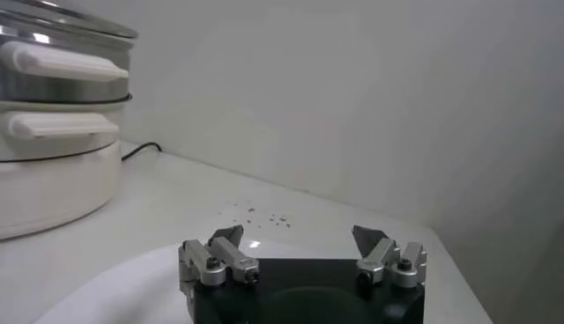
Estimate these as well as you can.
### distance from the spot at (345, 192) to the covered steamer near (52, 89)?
50.3 cm

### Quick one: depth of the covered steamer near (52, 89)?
27.4 cm

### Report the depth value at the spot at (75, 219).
35.1 cm

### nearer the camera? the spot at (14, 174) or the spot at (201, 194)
the spot at (14, 174)

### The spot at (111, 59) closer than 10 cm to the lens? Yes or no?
no

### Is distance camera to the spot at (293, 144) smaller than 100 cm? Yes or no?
yes

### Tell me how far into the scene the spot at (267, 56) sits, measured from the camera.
58.8 cm

